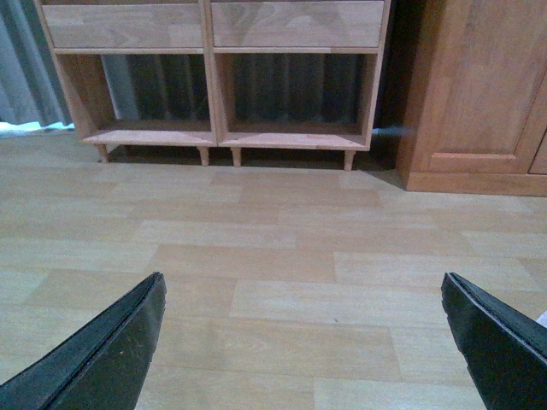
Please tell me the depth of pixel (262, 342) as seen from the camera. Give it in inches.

27.3

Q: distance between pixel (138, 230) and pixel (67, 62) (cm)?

74.4

